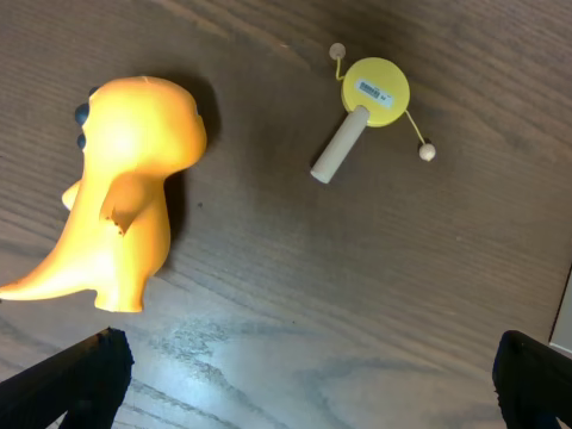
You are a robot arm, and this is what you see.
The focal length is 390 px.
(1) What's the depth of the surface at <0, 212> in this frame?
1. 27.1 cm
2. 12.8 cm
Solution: 1. 27.1 cm
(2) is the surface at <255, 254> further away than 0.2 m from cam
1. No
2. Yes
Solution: 2. Yes
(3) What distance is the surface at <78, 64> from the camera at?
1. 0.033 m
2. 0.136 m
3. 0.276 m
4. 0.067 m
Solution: 3. 0.276 m
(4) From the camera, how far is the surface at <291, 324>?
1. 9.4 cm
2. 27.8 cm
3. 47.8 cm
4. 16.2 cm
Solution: 2. 27.8 cm
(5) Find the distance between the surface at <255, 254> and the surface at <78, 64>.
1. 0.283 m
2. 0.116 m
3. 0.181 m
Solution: 3. 0.181 m
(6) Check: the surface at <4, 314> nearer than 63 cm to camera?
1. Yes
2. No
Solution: 1. Yes
